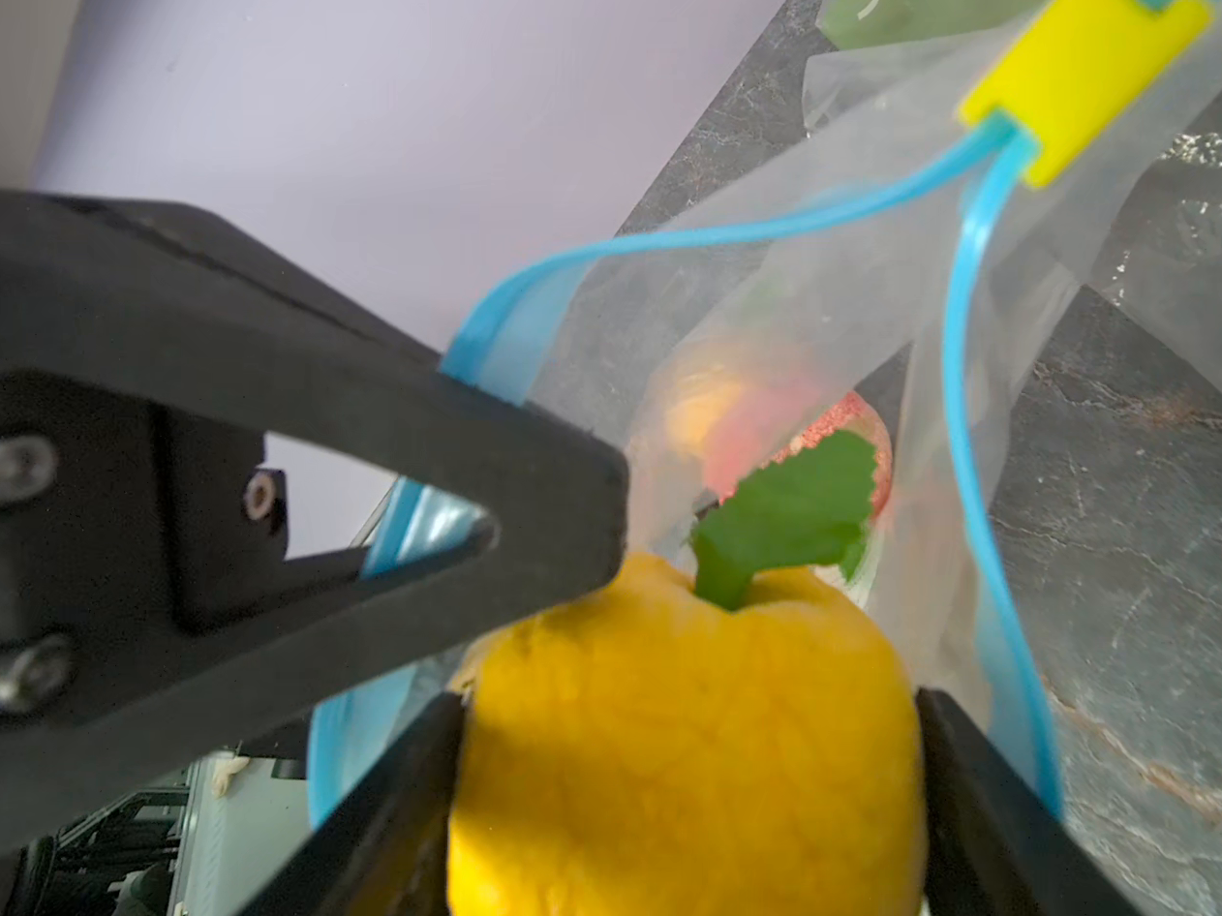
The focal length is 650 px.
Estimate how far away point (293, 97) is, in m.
0.488
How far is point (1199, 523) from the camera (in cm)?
21.7
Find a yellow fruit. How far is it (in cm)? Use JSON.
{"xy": [687, 814], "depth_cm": 7.4}
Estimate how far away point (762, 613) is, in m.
0.087
